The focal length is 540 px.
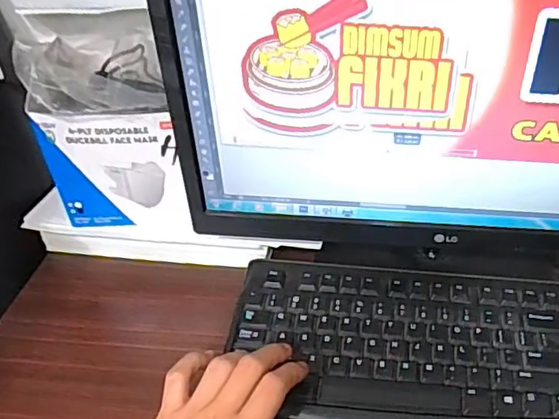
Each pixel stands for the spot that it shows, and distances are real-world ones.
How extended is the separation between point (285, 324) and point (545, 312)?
231mm

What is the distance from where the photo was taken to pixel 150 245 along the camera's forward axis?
0.57 m

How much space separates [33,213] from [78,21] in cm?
19.0

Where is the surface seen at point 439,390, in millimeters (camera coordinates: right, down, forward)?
(128, 144, 408)

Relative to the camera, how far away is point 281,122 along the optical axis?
419mm

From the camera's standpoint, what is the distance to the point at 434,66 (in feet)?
1.22

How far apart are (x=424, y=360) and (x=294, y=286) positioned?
0.447ft

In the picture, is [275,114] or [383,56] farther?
[275,114]

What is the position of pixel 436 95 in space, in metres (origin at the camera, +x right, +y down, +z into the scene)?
(0.115, -0.082, 0.382)

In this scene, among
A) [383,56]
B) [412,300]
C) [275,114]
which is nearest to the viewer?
[383,56]

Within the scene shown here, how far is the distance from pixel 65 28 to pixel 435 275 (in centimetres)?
38.7

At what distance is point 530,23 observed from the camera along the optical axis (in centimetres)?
34.1

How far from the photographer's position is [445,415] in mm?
398

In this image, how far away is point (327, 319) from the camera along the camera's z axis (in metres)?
0.47

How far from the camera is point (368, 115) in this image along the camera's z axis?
402 millimetres

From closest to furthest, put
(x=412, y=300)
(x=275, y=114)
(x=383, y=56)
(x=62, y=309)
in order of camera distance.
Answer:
(x=383, y=56)
(x=275, y=114)
(x=412, y=300)
(x=62, y=309)

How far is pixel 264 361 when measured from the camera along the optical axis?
401 millimetres

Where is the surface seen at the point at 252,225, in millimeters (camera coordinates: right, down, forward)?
(-20, 15, 489)

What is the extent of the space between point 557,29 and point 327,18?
15.3cm

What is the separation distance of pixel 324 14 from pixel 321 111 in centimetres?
6.9

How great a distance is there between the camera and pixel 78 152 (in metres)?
0.50

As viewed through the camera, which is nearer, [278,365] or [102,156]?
[278,365]

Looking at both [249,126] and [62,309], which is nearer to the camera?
[249,126]
